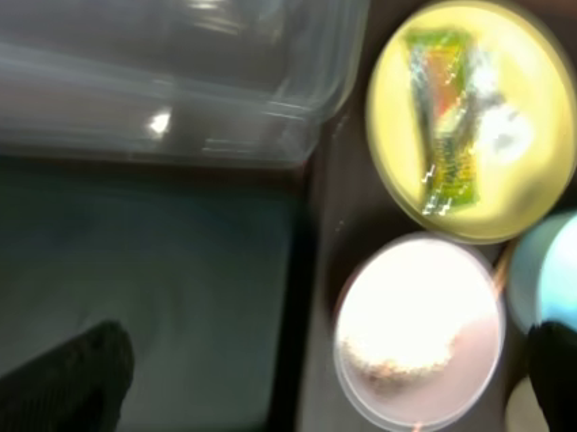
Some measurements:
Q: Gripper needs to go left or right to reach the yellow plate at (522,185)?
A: right
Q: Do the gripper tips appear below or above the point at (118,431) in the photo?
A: above
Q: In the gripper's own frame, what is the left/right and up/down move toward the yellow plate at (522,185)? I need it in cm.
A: 16.2 to the right / 8.6 down
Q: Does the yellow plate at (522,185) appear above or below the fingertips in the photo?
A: above
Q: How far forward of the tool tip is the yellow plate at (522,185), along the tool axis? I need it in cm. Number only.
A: 26.0
